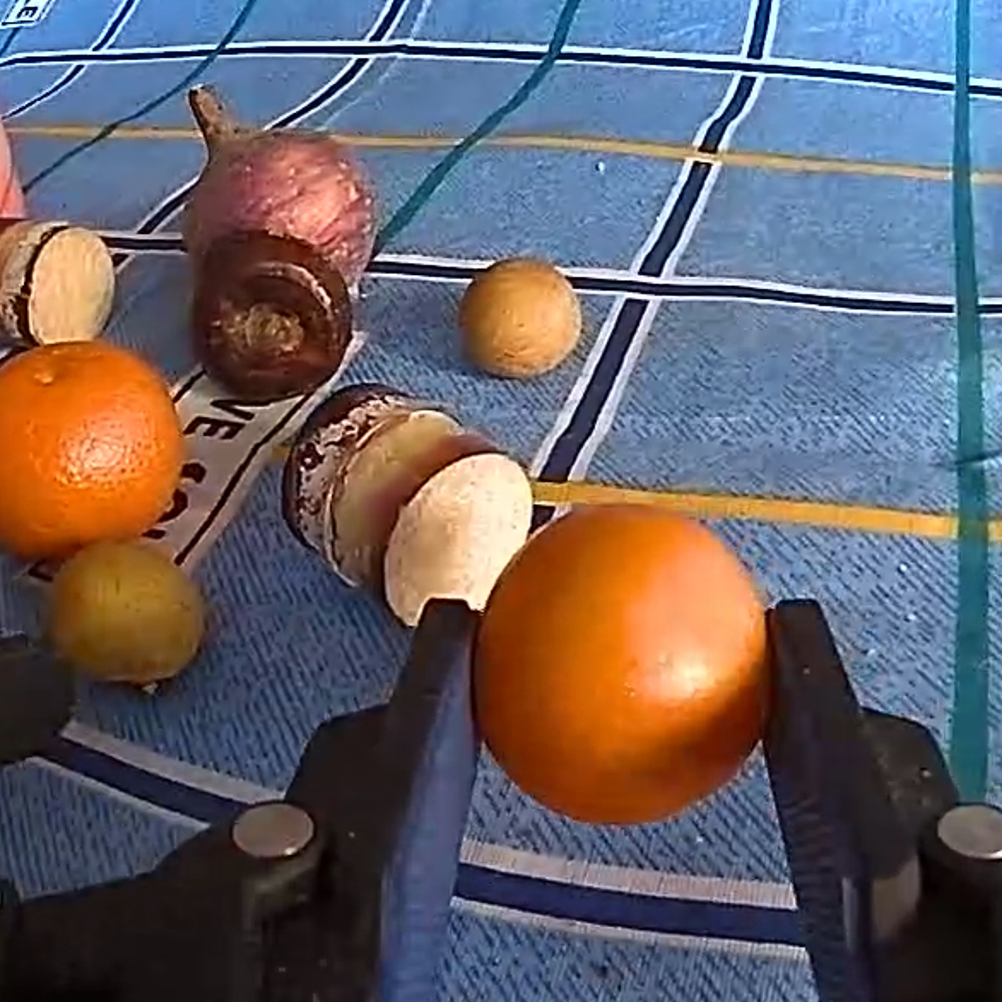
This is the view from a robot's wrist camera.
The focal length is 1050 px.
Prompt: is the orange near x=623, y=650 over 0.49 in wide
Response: yes

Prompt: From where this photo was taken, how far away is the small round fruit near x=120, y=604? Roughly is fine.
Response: Approximately 6 in.

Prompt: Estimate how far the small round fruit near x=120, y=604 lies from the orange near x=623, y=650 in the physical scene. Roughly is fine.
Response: I'd say 4 in.

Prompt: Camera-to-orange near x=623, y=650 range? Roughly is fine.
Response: Maybe 4 in.

